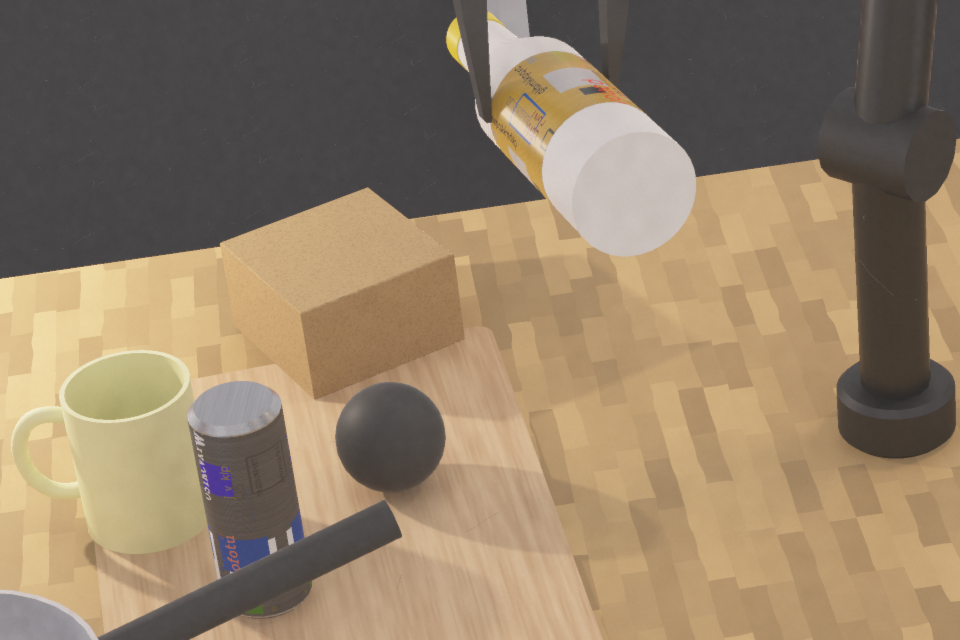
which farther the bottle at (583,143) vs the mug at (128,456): the mug
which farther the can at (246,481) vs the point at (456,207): the point at (456,207)
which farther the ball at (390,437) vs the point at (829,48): the point at (829,48)
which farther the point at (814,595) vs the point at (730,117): the point at (730,117)
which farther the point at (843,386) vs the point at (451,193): the point at (451,193)
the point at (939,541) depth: 1.65 meters
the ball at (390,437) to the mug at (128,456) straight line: 0.15 meters
